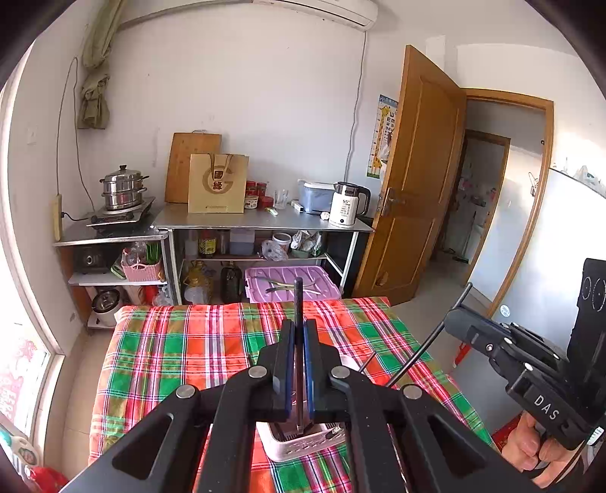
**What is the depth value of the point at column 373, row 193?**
1.72 m

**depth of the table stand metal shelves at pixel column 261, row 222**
1.17 m

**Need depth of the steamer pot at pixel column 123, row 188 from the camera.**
0.88 m

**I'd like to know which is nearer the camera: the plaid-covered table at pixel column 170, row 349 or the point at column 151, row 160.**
The plaid-covered table at pixel column 170, row 349

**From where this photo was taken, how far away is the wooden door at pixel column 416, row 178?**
1.30 m

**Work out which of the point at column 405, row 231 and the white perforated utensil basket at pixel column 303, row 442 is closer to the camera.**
The white perforated utensil basket at pixel column 303, row 442

